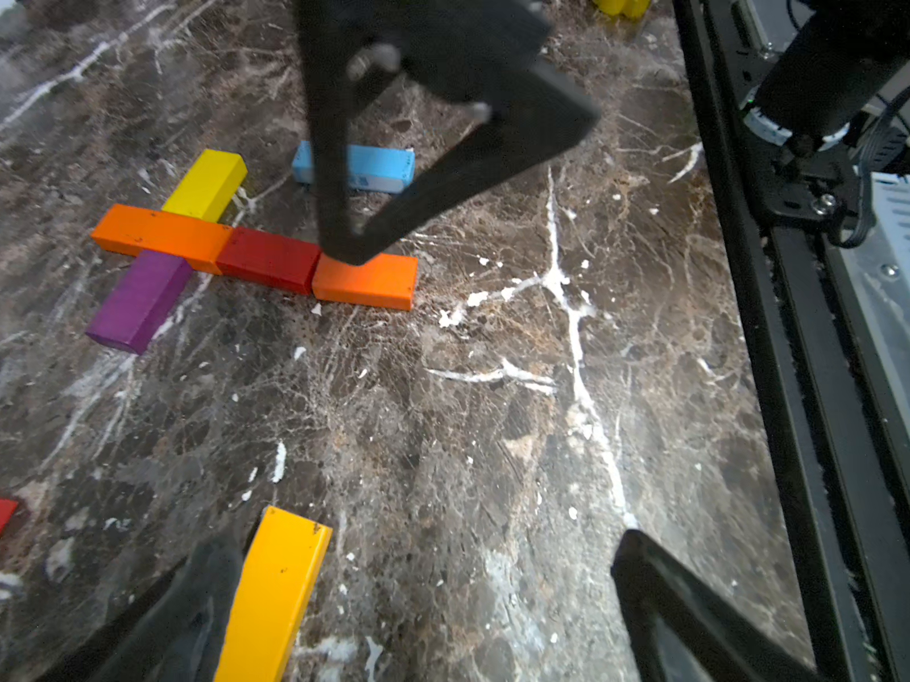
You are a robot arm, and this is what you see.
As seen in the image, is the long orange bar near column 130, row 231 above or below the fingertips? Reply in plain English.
The long orange bar near column 130, row 231 appears above the fingertips in the image.
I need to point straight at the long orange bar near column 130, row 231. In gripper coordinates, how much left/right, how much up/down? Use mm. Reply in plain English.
To center the long orange bar near column 130, row 231 on the tool axis, the gripper moves 187mm to the left and 30mm up.
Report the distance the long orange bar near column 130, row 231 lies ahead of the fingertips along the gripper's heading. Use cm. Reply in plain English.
Moving straight along its axis, the tool tip reaches the level of the long orange bar near column 130, row 231 after 18.7cm.
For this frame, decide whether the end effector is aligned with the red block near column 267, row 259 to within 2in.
No.
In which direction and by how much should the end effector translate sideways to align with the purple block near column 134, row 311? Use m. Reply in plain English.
Lining my fingers up with the purple block near column 134, row 311 takes a sideways move of 0.164m to the left.
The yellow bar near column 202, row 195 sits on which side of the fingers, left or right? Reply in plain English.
Relative to my fingers, the yellow bar near column 202, row 195 is on my left.
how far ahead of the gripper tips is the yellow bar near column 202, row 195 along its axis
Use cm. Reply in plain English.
Only counting the approach direction, the yellow bar near column 202, row 195 is forward of the fingertip plane by 21.2cm.
